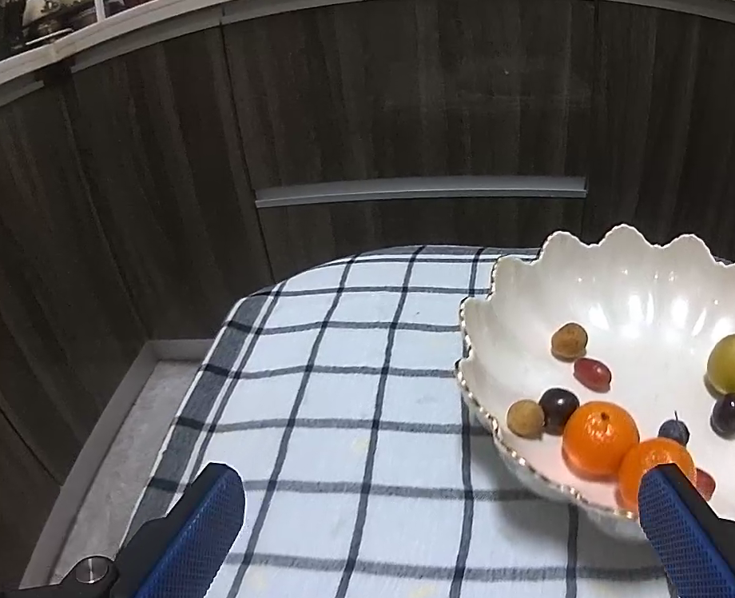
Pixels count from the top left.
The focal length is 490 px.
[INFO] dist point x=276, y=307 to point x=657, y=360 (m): 0.334
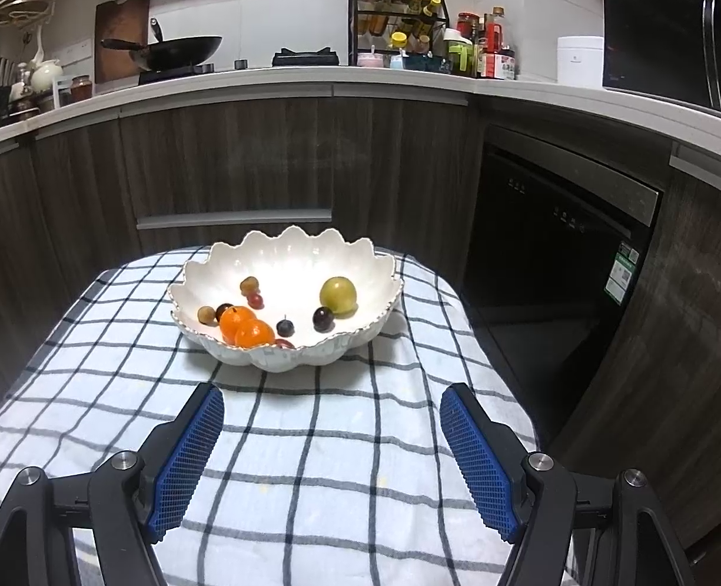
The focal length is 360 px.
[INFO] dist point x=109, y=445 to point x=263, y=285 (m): 0.315
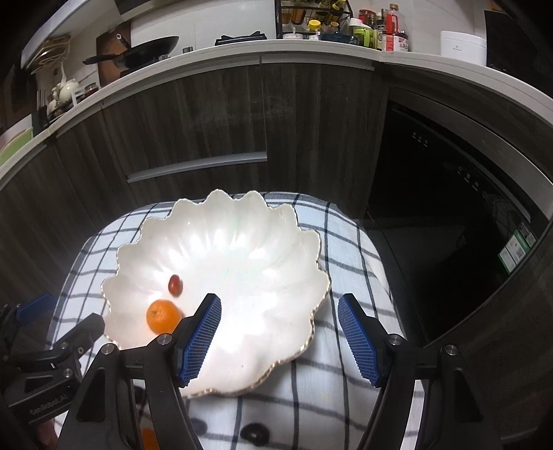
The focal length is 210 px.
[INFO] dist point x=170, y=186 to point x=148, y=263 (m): 0.579
